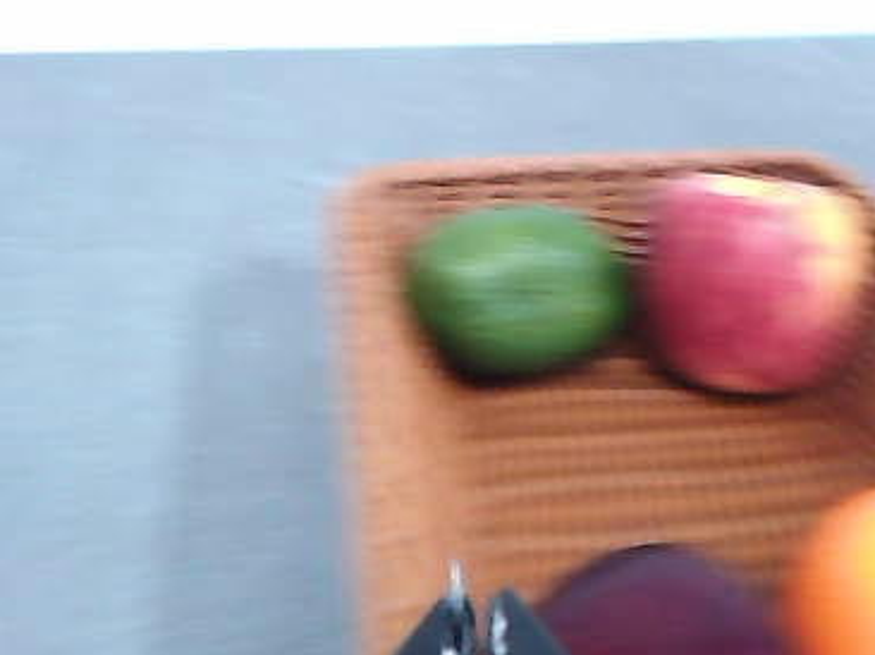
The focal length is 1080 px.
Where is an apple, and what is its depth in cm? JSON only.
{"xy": [756, 271], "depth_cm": 33.7}
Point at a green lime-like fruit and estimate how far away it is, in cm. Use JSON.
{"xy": [517, 285], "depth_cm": 35.2}
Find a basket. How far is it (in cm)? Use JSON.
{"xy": [534, 476], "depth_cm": 34.1}
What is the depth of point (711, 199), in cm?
35.1
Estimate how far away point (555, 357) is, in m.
0.36
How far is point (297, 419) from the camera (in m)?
0.38
